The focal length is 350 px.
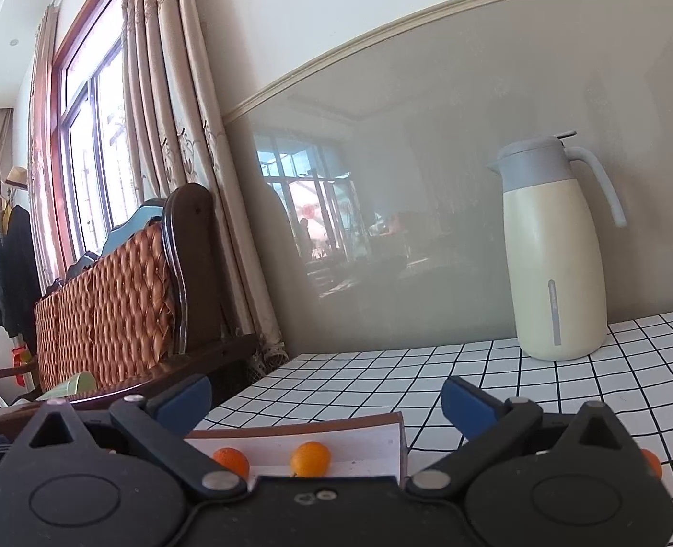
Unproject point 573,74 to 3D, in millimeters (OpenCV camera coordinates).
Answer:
(365, -313, 397)

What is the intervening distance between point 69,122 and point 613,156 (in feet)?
7.96

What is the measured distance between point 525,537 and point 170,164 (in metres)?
0.88

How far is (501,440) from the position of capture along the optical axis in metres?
0.07

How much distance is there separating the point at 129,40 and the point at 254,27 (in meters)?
0.43

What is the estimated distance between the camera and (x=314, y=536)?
42 mm

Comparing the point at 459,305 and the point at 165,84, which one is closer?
the point at 459,305

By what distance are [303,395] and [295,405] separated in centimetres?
3.0

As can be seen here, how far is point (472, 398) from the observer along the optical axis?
10.2 cm

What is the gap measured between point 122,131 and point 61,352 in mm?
954

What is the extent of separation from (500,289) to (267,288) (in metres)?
0.47

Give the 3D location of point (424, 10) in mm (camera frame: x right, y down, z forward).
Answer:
(157, -464, 490)

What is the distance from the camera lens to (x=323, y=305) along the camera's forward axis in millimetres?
701

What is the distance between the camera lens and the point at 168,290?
645mm

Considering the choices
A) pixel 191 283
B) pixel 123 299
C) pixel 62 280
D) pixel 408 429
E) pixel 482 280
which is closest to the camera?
pixel 408 429

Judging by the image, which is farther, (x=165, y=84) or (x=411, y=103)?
(x=165, y=84)

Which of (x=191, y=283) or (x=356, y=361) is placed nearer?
(x=356, y=361)

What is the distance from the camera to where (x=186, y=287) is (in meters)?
0.64

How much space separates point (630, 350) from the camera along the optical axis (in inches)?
12.63

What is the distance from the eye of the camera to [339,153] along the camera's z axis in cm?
62.8

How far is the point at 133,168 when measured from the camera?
0.82 metres

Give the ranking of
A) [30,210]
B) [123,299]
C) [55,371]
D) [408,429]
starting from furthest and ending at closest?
[30,210], [55,371], [123,299], [408,429]

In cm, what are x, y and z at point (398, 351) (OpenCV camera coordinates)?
(10.4, 12.9, 58.4)
